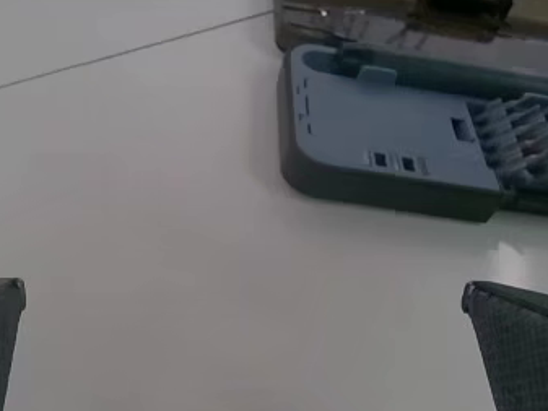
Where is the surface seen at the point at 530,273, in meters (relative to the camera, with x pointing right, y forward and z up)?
(0.092, 0.245, -0.025)

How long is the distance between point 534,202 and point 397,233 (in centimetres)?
5.5

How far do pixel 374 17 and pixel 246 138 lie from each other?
11.7 centimetres

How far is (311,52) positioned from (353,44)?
0.018 metres

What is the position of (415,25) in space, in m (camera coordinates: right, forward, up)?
(0.070, 0.341, 0.090)

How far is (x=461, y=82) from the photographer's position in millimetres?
280

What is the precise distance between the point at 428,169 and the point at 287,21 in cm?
11.2

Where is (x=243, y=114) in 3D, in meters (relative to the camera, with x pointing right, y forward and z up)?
(-0.014, 0.274, 0.038)

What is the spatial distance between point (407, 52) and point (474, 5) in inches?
3.97

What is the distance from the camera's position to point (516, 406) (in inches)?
3.62

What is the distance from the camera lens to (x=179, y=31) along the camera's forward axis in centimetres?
30.7

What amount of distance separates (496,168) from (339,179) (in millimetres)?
64

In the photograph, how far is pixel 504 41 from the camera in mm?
350

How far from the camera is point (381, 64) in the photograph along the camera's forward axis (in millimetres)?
276

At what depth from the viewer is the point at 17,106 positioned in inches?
9.71

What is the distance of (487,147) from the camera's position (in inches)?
10.52

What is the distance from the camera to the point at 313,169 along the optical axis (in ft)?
0.777

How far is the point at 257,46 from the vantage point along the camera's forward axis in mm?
313
